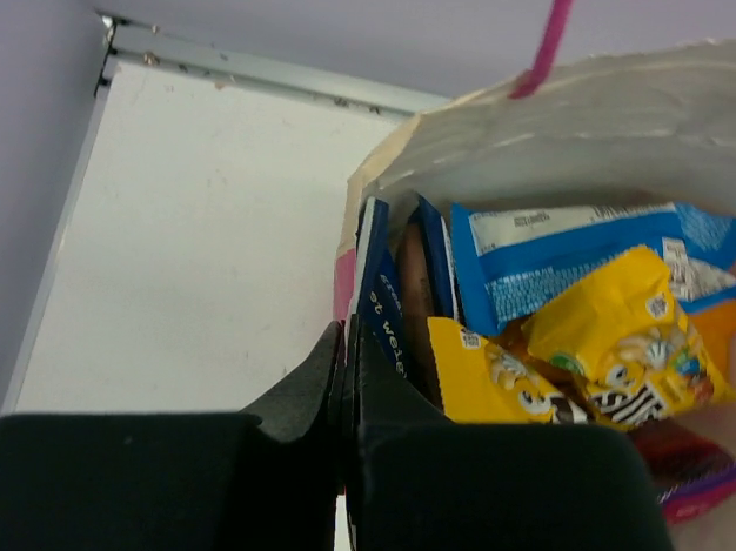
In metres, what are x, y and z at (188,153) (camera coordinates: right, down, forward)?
(-0.149, -0.102, 0.383)

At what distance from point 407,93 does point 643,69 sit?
9.86 inches

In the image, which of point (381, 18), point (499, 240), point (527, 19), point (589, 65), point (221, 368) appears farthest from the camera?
point (221, 368)

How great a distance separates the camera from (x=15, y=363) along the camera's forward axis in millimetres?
376

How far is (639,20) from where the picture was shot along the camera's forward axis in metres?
0.260

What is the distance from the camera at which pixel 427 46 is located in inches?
13.08

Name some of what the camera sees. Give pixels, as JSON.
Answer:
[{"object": "paper bag", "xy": [542, 134]}]

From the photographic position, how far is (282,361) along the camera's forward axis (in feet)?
1.198

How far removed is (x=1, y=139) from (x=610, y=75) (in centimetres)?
40.7

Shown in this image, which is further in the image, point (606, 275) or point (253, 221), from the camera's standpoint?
point (253, 221)

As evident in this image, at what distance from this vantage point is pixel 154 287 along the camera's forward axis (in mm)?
372

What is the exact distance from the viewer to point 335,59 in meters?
0.376

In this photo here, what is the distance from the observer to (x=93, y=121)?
0.394 meters

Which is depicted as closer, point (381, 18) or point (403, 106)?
point (381, 18)

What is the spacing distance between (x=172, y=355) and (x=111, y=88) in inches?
9.09

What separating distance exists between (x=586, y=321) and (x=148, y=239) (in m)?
0.335

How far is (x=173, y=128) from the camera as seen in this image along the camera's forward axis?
0.385 metres

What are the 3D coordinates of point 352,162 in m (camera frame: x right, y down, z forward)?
(-0.013, -0.093, 0.379)
